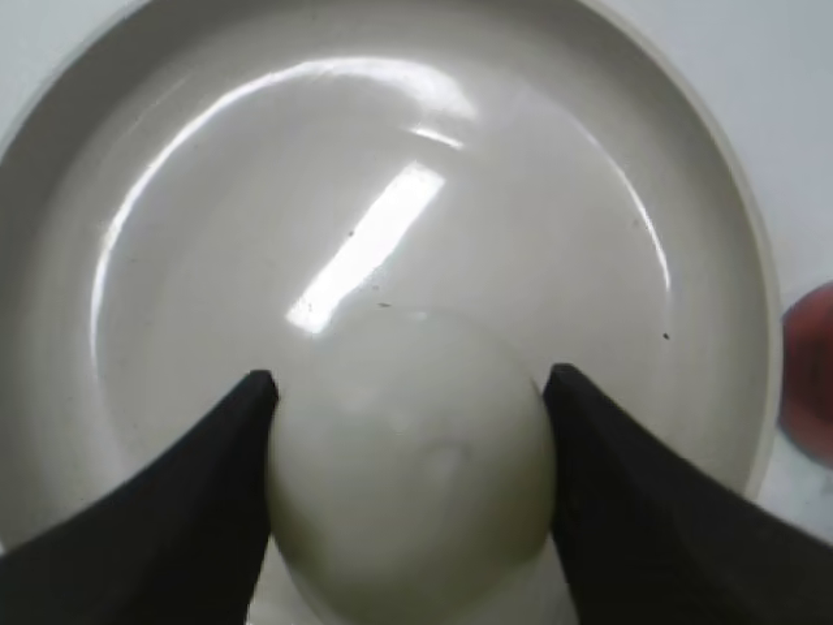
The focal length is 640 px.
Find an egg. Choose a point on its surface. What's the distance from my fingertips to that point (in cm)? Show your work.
Where the fingertips would meet: pixel (413, 422), depth ≈ 12.1 cm
Egg: pixel (411, 469), depth ≈ 9.5 cm
Ahead = object depth − fingertip depth = 9.5 − 12.1 = -2.6 cm
Right of the fingertips ≈ 0.0 cm
Down from the fingertips ≈ 0.1 cm
Straight-line distance = √(ahead² + right² + down²) = √((-2.6)² + 0.0² + 0.1²) = 2.6 cm
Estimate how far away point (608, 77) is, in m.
0.169
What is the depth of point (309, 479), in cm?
9.9
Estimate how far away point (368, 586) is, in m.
0.096
